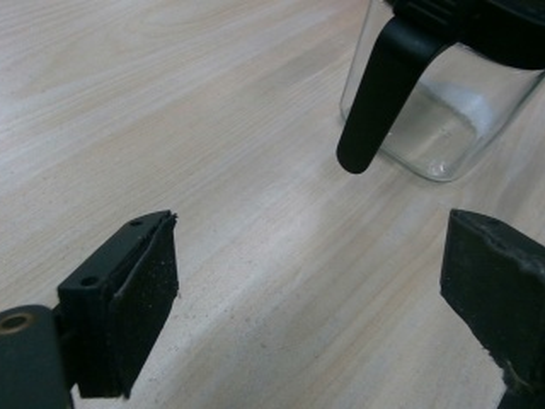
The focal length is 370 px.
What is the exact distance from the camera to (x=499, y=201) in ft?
0.57

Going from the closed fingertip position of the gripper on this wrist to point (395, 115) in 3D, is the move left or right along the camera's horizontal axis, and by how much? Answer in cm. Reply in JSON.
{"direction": "right", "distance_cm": 3.0}

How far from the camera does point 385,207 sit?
6.61 inches

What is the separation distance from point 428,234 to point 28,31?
244 mm

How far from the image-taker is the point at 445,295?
9.4cm

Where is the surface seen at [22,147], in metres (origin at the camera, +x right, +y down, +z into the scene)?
(-0.113, -0.026, 0.169)

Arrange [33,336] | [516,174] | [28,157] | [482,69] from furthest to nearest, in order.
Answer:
[516,174] → [28,157] → [482,69] → [33,336]

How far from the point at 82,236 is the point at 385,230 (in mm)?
125

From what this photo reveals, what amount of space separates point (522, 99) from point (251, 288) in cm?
12.5

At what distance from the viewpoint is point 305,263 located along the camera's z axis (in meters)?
0.15

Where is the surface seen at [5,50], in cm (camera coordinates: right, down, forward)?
(-14.6, -8.4, 20.4)

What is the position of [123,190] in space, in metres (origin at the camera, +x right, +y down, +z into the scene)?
(-0.064, -0.006, 0.161)

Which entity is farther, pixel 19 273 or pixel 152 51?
pixel 152 51

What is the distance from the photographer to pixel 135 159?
0.17 meters

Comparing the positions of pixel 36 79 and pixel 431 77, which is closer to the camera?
pixel 431 77

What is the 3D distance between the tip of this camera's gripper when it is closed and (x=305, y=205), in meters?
0.05

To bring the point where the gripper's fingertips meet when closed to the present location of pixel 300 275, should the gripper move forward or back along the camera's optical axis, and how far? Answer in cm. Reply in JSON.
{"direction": "forward", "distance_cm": 3.3}

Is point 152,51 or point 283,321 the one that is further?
point 152,51

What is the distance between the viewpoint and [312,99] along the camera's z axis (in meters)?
0.20

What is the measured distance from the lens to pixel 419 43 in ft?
0.37

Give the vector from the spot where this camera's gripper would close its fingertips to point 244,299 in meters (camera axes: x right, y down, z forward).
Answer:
(-0.023, 0.028, 0.026)

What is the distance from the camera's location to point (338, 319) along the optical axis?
138 mm

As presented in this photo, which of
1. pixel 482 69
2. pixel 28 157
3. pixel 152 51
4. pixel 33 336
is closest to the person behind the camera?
pixel 33 336

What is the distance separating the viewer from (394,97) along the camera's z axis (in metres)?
0.12

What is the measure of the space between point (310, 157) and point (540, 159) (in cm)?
12.6

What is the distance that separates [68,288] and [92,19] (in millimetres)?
221

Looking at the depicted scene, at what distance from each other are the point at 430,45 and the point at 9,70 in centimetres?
20.5
